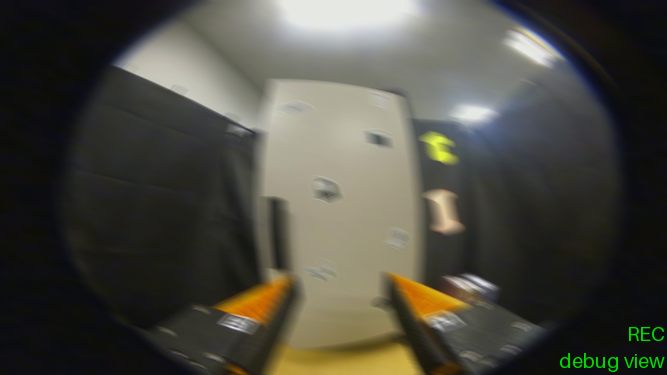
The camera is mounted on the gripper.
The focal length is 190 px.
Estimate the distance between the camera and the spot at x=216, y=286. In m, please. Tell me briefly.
About 0.786 m from the camera.

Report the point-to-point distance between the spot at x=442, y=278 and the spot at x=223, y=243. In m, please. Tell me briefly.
About 1.423 m.

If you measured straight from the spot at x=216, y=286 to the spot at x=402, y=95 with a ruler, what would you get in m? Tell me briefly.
About 1.327 m.

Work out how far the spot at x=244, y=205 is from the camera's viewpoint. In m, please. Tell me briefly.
I'd estimate 1.046 m.

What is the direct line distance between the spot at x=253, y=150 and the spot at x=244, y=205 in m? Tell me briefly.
roughly 0.450 m

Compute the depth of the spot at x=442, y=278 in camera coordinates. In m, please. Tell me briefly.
0.961 m, roughly.

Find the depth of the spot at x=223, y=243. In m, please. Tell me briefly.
Maybe 0.952 m.

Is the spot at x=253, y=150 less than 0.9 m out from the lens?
No

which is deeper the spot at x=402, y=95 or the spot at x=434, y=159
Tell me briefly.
The spot at x=434, y=159.

